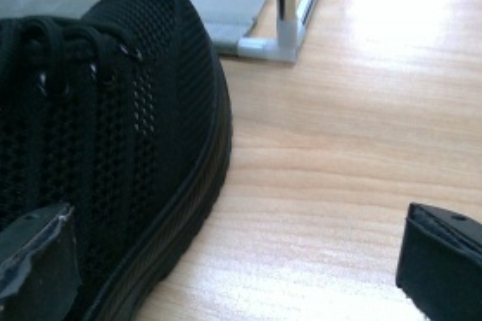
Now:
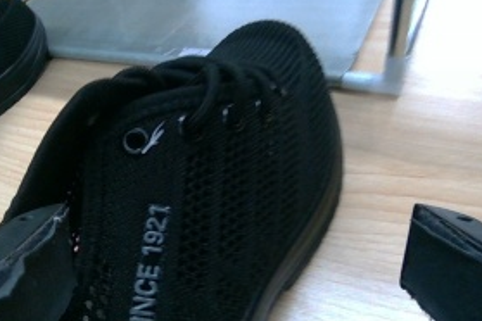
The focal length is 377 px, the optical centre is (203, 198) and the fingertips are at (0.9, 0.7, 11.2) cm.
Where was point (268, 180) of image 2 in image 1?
[111, 159]
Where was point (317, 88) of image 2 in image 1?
[191, 53]
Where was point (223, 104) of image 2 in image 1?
[39, 69]
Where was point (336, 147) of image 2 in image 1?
[222, 119]
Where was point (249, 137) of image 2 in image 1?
[82, 109]
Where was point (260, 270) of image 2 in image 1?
[99, 264]
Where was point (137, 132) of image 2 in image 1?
out of view
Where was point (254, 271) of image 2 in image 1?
[91, 266]
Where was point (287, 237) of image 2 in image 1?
[144, 223]
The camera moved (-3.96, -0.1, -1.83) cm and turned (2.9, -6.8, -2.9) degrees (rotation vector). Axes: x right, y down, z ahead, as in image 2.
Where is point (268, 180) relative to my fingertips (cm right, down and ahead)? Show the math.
In image 1: (111, 159)
Lens distortion: small
Without the rotation = (111, 159) rotated by (-2.9, 6.8, 2.9) degrees = (159, 175)
Shift in x = 159 - 268 = -109 px
Pixels from centre = 159 - 203 = -44 px
Depth = (focal length * move right - pixels from centre * move ahead) / shift = (377 * (-3.96) - (-44) * (-1.83)) / (-109) = (-1492.92 - 80.52) / (-109) = -1573.44 / (-109) = 14.4 cm
Right of the camera = (x - centre x) * depth / focal length = (268 - 203) * 14.4 / 377 = 2.5 cm
Down from the camera = (y - centre y) * depth / focal length = (180 - 198) * 14.4 / 377 = -0.7 cm
Offset = (right, down, depth) - fingertips = (2.5, -0.7, 14.4) - (0.9, 0.7, 11.2) = (1.6, -1.4, 3.2) cm
Between the fingers? no
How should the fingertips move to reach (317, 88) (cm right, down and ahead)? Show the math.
In image 1: (191, 53)
Lens distortion: small
Without the rotation = (191, 53) rotated by (-2.9, 6.8, 2.9) degrees = (242, 75)
Shift in x = 242 - 317 = -75 px
Pixels from centre = 242 - 203 = 39 px
Depth = (focal length * move right - pixels from centre * move ahead) / shift = (377 * (-3.96) - 39 * (-1.83)) / (-75) = (-1492.92 - (-71.37)) / (-75) = -1421.55 / (-75) = 19.0 cm
Right of the camera = (x - centre x) * depth / focal length = (317 - 203) * 19.0 / 377 = 5.7 cm
Down from the camera = (y - centre y) * depth / focal length = (88 - 198) * 19.0 / 377 = -5.5 cm
Offset = (right, down, depth) - fingertips = (5.7, -5.5, 19.0) - (0.9, 0.7, 11.2) = (4.8, -6.2, 7.8) cm
Between the fingers? no
